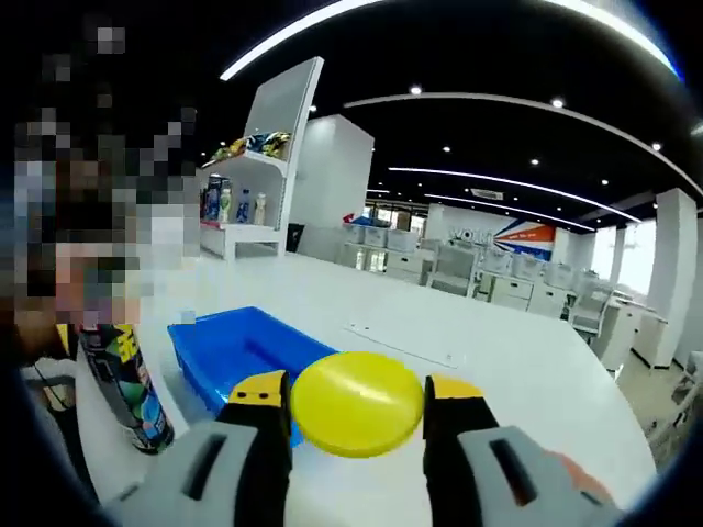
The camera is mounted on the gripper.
Comparing point [531, 210] with the yellow lid at [356, 403], the object at greater depth is point [531, 210].
Comparing point [246, 404] with point [278, 171], the object at greater depth is point [278, 171].
Comparing point [211, 255] with point [501, 193], the object at greater depth is point [501, 193].
Comparing point [324, 186] with point [280, 215], the object at greater depth is point [324, 186].
The estimated distance from the yellow lid at [356, 403] to point [246, 404] is 5 centimeters.
Taking depth into account, point [324, 186] and point [211, 255] are 208 centimeters apart.
